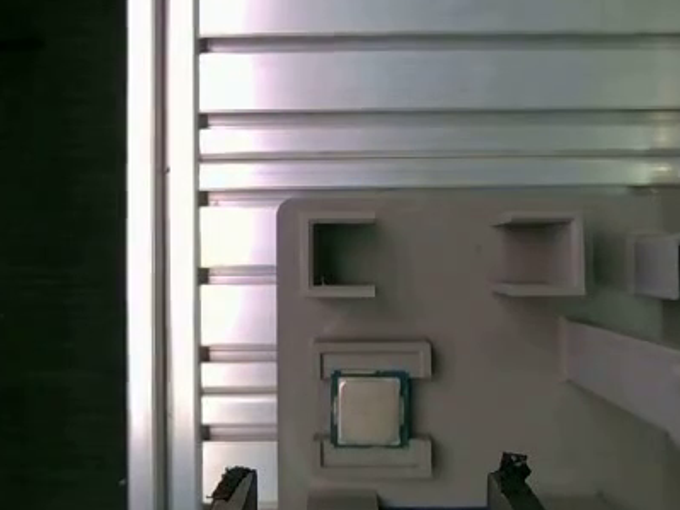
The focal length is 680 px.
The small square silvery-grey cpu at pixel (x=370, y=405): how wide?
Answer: 3.6 centimeters or so.
